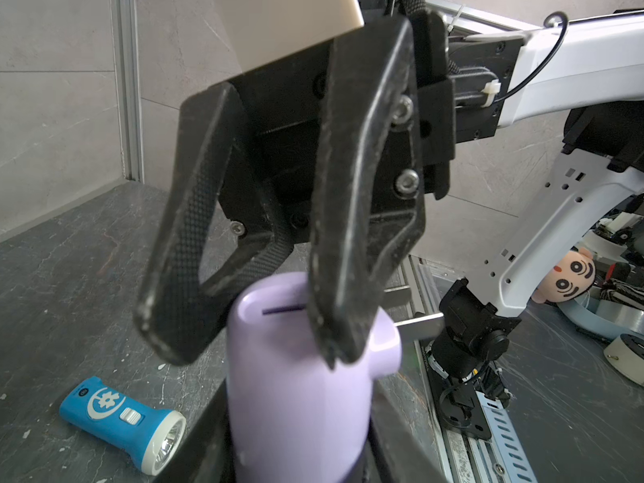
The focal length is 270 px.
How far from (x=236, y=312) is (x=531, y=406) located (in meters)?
0.586

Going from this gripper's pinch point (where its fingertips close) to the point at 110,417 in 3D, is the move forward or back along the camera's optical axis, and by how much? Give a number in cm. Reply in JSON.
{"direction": "forward", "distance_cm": 15.4}

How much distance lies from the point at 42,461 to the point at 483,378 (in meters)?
0.579

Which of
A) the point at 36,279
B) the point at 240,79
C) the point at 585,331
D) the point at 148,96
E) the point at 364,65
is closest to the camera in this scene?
the point at 364,65

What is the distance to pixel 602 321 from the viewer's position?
0.674 m

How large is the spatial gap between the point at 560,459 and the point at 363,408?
53.0 centimetres

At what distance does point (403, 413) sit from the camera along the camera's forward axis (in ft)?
1.288

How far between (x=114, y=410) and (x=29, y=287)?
0.831 feet

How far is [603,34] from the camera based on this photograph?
0.196 m

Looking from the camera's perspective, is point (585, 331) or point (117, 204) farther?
point (585, 331)

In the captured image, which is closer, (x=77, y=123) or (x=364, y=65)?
(x=364, y=65)

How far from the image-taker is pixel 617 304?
2.280 feet

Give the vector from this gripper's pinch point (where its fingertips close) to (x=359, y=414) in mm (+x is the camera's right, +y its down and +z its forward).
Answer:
(17, -9, -32)

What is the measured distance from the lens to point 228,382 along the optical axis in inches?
2.62

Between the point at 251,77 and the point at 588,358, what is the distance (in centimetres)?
83.1

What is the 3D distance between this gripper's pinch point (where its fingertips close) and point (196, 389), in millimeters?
300

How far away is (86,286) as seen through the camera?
38.4 cm

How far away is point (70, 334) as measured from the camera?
12.79 inches

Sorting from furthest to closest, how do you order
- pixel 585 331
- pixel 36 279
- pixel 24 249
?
pixel 585 331
pixel 24 249
pixel 36 279

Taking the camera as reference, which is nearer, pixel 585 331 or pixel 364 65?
pixel 364 65

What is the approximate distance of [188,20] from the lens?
533 mm

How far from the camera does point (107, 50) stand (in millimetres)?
521

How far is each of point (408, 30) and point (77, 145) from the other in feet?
2.319

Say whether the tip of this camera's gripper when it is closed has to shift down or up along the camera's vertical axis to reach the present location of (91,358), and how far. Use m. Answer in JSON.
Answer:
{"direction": "down", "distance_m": 0.087}

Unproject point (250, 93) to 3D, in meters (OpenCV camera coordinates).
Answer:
(-0.025, -0.048, 0.091)

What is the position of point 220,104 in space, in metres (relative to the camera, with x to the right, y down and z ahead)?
(-0.032, -0.041, 0.082)

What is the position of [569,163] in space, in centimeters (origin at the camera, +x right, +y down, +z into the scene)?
(26.5, -7.9, 31.2)
